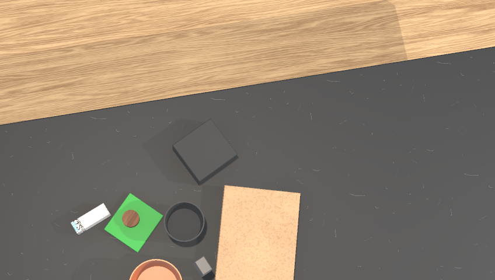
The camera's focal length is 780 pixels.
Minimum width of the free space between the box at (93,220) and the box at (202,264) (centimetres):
14.1
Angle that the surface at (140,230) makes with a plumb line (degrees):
90
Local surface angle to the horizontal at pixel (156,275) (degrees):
0
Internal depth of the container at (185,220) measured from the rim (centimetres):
5.0
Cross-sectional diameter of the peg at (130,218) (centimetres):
2.5
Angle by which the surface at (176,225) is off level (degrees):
0
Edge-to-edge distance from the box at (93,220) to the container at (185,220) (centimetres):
8.0
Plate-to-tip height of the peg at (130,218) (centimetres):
1.0
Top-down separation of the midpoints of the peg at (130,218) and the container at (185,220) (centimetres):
7.8
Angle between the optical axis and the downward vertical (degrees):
13
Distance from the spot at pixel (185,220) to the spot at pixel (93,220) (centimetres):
13.3
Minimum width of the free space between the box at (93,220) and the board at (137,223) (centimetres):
0.4
